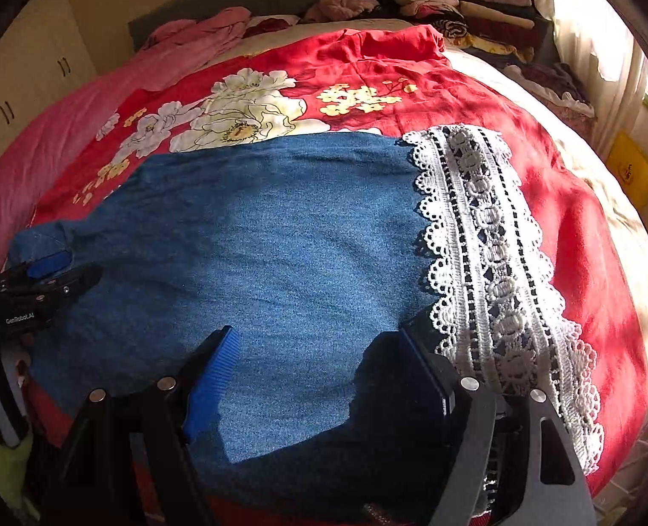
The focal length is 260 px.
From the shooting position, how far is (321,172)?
0.150 meters

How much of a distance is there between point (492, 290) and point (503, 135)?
0.527 ft

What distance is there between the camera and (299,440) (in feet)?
0.277

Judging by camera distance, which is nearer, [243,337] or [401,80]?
[243,337]

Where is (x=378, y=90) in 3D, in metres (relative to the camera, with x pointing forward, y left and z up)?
(0.257, -0.066, 0.205)

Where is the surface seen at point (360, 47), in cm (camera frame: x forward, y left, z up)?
(33.3, -6.6, 37.0)

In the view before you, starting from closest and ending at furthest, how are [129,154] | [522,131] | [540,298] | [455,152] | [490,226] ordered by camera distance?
1. [540,298]
2. [490,226]
3. [455,152]
4. [522,131]
5. [129,154]

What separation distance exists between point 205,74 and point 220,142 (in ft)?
1.140

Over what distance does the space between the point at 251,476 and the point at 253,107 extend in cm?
32.3

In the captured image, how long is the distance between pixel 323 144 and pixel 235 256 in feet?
0.305

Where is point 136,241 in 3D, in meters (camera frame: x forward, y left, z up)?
(0.151, 0.133, 0.015)

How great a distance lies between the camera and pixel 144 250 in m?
0.146

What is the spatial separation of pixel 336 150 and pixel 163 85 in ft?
2.607

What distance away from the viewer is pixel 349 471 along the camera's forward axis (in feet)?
0.248

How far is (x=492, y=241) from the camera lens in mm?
105

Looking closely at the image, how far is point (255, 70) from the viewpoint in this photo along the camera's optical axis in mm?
335

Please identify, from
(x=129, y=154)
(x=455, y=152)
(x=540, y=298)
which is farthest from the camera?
(x=129, y=154)

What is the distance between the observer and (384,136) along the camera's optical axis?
158 mm

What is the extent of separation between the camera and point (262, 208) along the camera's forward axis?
0.146 metres

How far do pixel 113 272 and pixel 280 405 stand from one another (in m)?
0.151

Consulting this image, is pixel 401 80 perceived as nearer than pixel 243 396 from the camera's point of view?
No

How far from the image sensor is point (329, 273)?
12.2cm

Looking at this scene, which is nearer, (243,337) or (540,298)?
(540,298)
